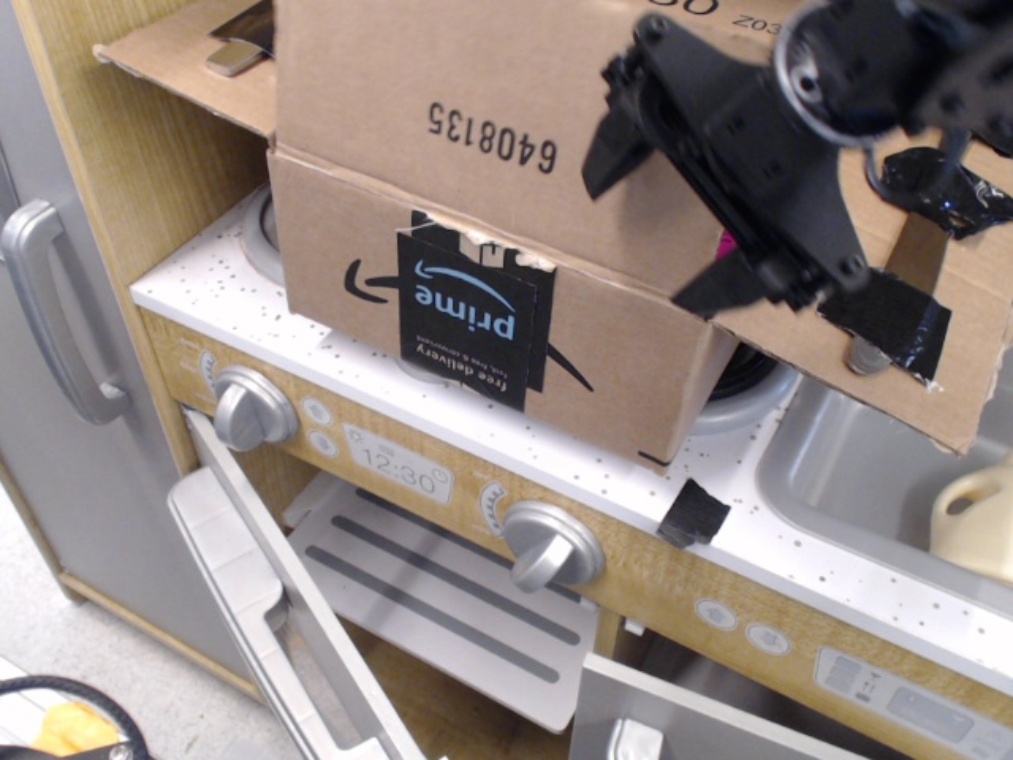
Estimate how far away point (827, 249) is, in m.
0.285
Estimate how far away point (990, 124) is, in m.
0.240
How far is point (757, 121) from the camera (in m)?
0.263
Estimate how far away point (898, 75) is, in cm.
22.0
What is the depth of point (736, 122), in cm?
26.9
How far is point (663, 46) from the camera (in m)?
0.285
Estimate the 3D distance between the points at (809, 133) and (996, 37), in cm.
5.5
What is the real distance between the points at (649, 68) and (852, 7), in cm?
8.7
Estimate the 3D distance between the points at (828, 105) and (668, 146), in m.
0.075
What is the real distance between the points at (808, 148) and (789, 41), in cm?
2.9
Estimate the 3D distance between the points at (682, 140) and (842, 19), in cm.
7.7
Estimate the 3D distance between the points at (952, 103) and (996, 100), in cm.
1.2
